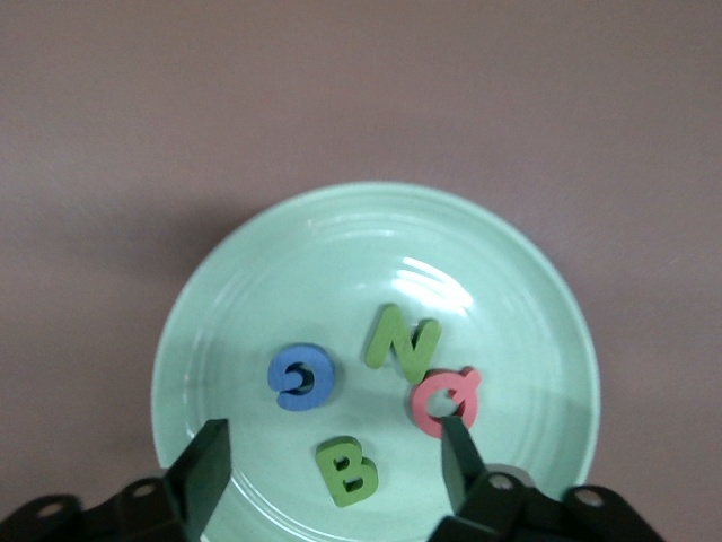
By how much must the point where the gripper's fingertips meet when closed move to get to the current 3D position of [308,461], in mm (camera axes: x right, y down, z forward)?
(-17, 33, 51)

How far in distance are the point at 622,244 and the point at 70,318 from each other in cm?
27.7

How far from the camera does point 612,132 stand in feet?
0.698

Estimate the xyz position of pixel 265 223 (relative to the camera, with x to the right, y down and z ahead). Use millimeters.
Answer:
(-43, -22, 191)

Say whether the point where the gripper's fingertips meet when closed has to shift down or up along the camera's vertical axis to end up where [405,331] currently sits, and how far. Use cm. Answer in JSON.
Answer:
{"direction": "up", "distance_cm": 3.2}

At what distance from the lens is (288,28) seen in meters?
0.209

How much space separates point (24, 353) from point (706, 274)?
1.127ft

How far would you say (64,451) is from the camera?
0.218 meters

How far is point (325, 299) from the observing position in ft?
0.692

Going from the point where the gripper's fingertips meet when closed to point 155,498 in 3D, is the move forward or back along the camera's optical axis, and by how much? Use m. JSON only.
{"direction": "back", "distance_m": 0.059}

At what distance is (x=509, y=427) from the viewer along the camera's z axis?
8.37 inches

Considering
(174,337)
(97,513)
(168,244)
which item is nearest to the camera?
(97,513)

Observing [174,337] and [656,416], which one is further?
[656,416]

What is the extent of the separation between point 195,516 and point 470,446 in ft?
0.263

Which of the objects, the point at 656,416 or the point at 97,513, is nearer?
the point at 97,513

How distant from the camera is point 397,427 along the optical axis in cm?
21.6

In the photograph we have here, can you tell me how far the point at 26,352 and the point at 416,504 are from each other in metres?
0.209

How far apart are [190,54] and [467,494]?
8.61 inches

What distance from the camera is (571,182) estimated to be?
0.702ft

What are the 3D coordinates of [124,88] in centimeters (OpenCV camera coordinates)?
(-11.6, -8.9, 20.9)

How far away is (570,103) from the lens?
0.212 m

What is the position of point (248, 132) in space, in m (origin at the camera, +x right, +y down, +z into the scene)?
(-0.056, -0.068, 0.211)

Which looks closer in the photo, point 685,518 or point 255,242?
point 255,242

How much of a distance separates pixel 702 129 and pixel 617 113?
4.3 centimetres

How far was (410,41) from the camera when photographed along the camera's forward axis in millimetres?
210

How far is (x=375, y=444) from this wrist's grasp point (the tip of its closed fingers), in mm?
60

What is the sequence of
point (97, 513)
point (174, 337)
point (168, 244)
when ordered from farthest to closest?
point (168, 244) → point (174, 337) → point (97, 513)
